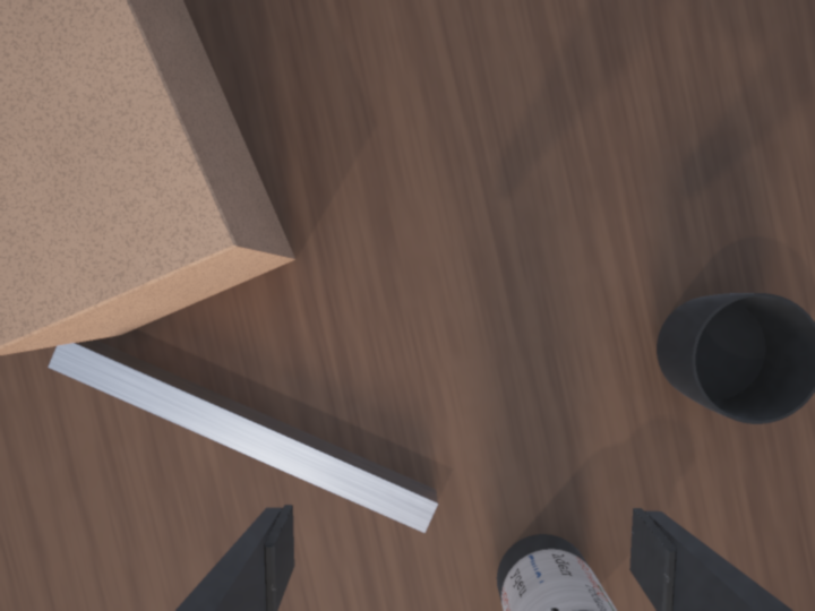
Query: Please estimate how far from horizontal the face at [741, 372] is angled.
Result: 0 degrees
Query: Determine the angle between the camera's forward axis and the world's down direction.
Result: 2 degrees
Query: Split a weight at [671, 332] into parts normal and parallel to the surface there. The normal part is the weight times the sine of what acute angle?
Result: 4 degrees
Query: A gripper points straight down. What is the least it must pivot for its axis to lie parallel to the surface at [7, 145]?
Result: 90 degrees
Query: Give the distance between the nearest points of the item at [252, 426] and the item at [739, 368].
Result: 0.122 m
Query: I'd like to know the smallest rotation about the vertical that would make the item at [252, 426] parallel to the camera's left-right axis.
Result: 24 degrees
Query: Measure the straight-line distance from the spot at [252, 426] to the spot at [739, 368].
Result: 0.230 m
